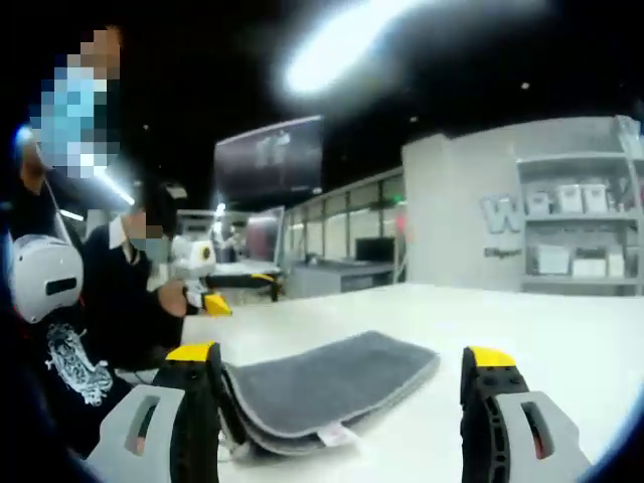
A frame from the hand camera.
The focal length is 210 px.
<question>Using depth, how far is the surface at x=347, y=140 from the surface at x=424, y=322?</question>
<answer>339.3 centimetres</answer>
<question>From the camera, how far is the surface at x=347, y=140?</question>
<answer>321.8 centimetres</answer>
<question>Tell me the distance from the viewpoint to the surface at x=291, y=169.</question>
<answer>79.8 centimetres</answer>
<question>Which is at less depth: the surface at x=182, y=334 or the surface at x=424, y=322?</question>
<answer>the surface at x=182, y=334</answer>
